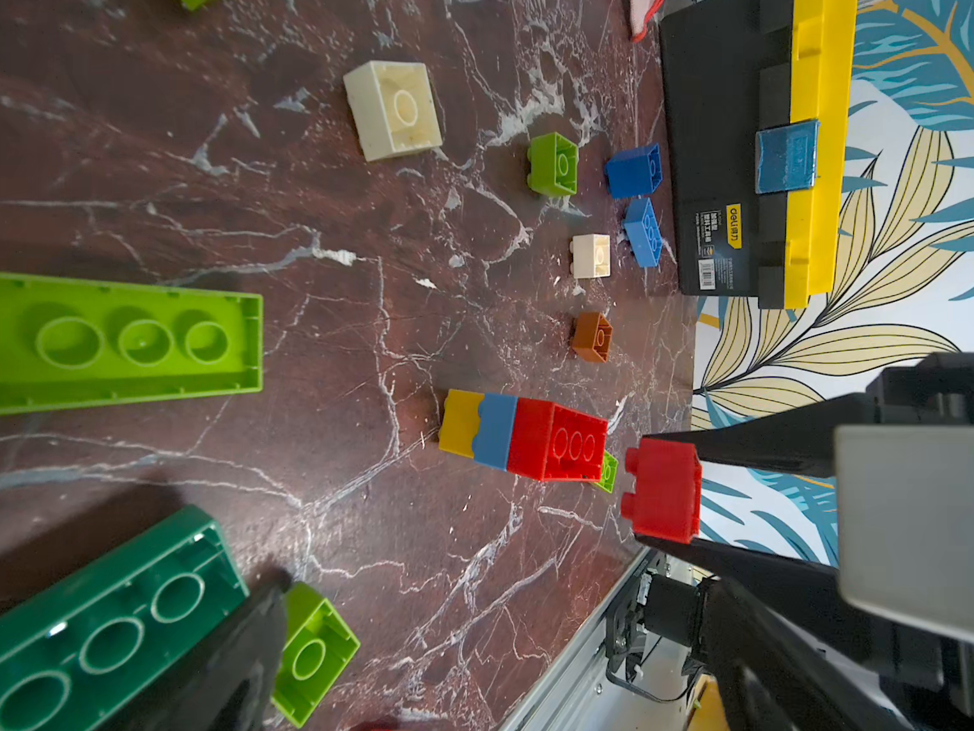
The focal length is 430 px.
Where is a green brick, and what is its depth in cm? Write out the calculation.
Pixel: (77, 344)
Edges: (119, 283), (119, 403)
Span in pixels = 403 - 283 = 120 px
Actual span ~ 3.2 cm
Depth = focal length * actual span / span in pixels = 430 * 3.2 / 120 = 11.5 cm
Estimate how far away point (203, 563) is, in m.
0.135
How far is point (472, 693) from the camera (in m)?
0.283
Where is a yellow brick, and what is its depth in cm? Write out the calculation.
Pixel: (461, 424)
Edges: (455, 453), (466, 391)
Span in pixels = sqrt((466 - 455)**2 + (453 - 391)**2) = 63 px
Actual span ~ 3.2 cm
Depth = focal length * actual span / span in pixels = 430 * 3.2 / 63 = 21.8 cm
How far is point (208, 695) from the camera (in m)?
0.069
